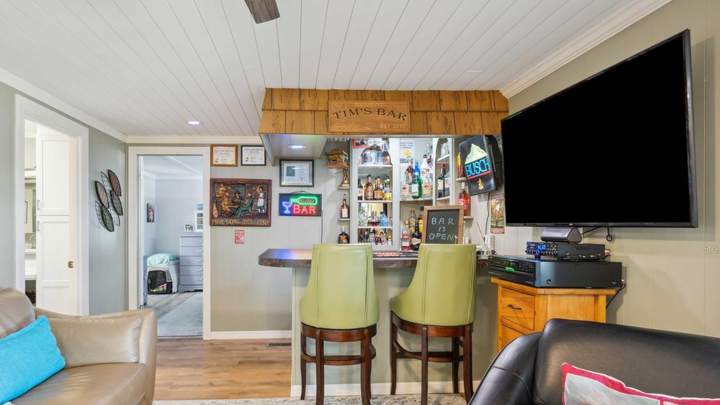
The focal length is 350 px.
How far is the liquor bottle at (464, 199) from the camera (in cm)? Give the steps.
Edges: (464, 187), (465, 216)
Physical size ≈ 27.3 cm
Apparent size = √((465 − 464)² + (216 − 187)²) = 29 px
Depth = focal length × physical size / apparent size = 350 × 27.3 / 29 = 329.5 cm
